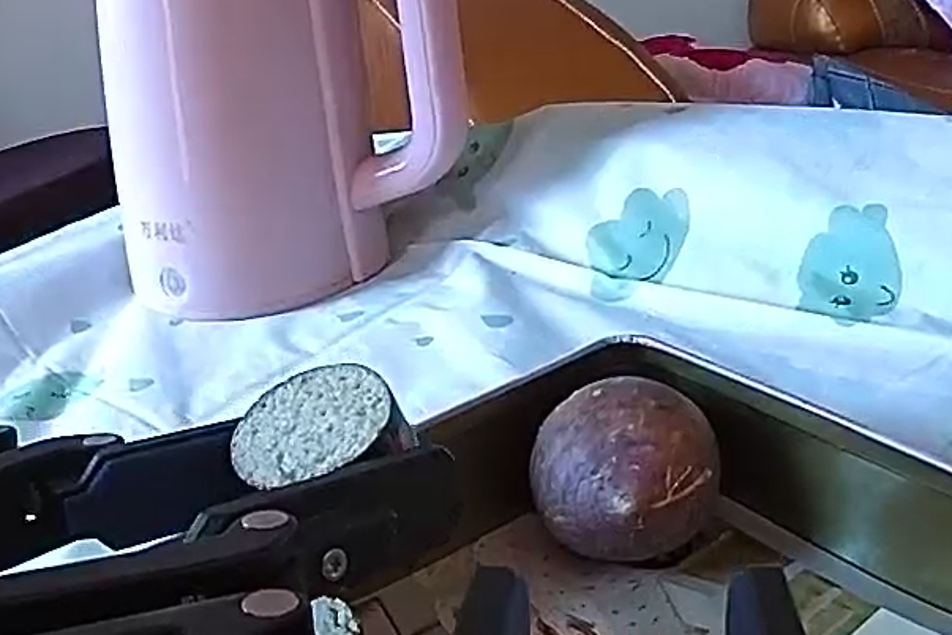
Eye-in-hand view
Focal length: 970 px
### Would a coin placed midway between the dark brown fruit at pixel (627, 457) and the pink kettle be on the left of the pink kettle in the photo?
No

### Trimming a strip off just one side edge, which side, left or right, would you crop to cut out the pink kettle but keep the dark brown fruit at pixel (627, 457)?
Left

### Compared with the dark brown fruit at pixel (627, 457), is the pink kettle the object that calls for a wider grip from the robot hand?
Yes

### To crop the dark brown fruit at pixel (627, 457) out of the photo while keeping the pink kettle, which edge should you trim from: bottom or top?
Bottom

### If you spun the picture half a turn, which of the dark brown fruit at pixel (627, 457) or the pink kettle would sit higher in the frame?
The dark brown fruit

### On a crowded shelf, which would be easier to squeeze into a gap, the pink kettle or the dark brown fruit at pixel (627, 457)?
The dark brown fruit

